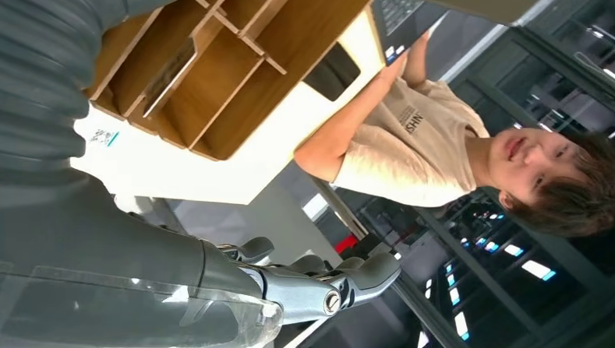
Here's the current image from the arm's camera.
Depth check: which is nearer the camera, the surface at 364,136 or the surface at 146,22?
The surface at 146,22.
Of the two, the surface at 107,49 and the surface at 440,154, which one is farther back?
The surface at 440,154.
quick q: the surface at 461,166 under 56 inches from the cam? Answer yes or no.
Yes.
